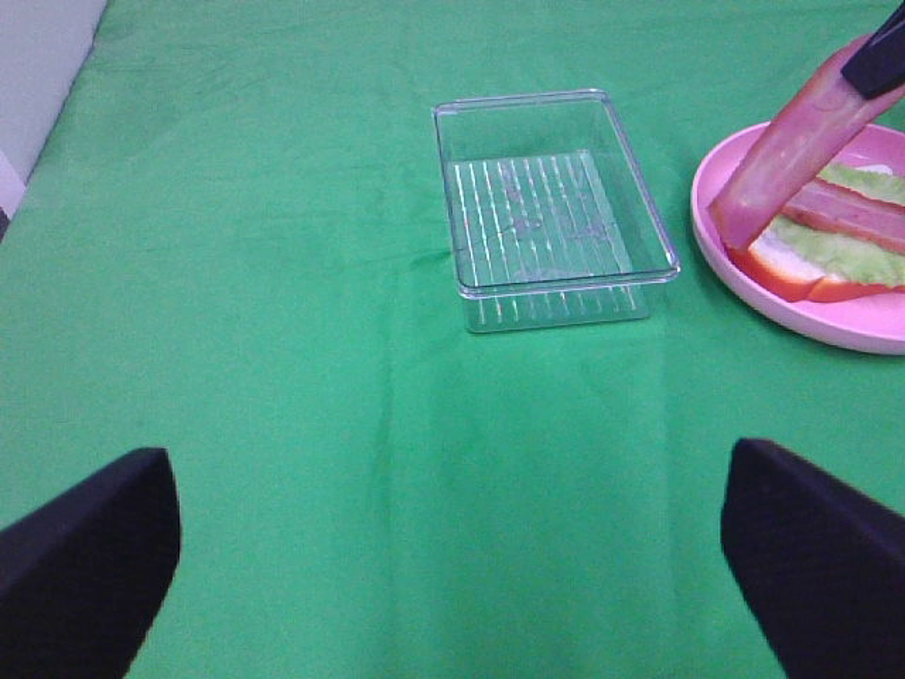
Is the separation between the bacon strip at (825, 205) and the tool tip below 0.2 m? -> No
